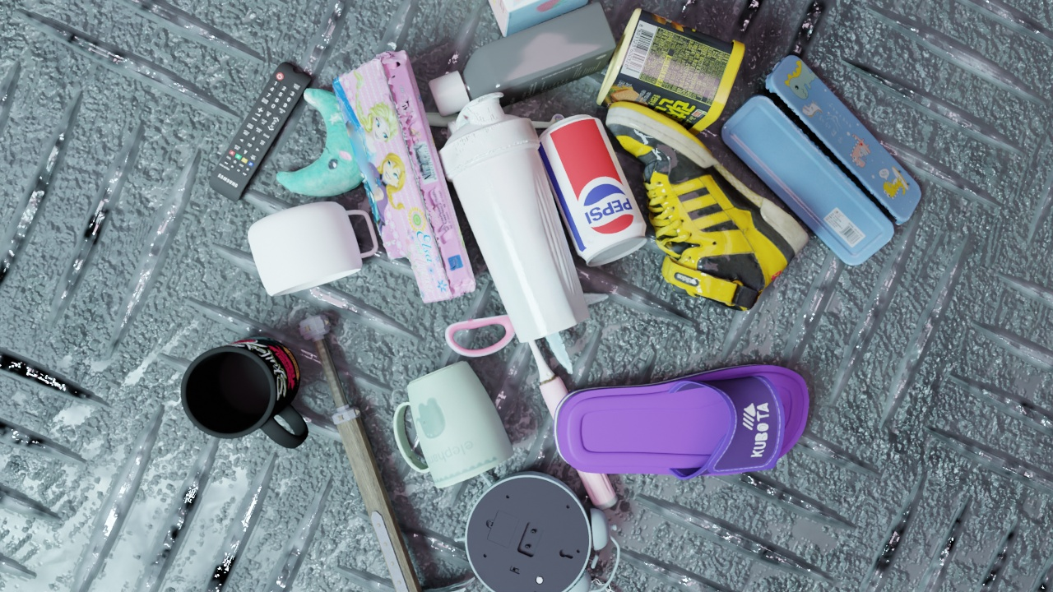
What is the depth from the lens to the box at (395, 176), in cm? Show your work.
Opposite edges: (367, 62), (442, 300)
Physical size across the view ≈ 23.3 cm
Size in the image = √((442 - 367)² + (300 - 62)²) = 250 px
Focal length ≈ 750 px
Depth = focal length · physical size / size in the image = 750 · 23.3 / 250 = 69.9 cm
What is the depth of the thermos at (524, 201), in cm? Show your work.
Opposite edges: (473, 99), (550, 333)
Physical size across the view ≈ 23.1 cm
Size in the image = √((550 - 473)² + (333 - 99)²) = 246 px
Depth = focal length · physical size / size in the image = 750 · 23.1 / 246 = 70.4 cm
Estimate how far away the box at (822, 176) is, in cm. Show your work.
Opposite edges: (752, 96), (892, 238)
Physical size across the view ≈ 20.3 cm
Size in the image = √((892 - 752)² + (238 - 96)²) = 199 px
Depth = focal length · physical size / size in the image = 750 · 20.3 / 199 = 76.5 cm
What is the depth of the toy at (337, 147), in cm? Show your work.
Opposite edges: (319, 88), (319, 197)
Physical size across the view ≈ 10.7 cm
Size in the image = 197 - 88 = 109 px
Depth = focal length · physical size / size in the image = 750 · 10.7 / 109 = 73.6 cm
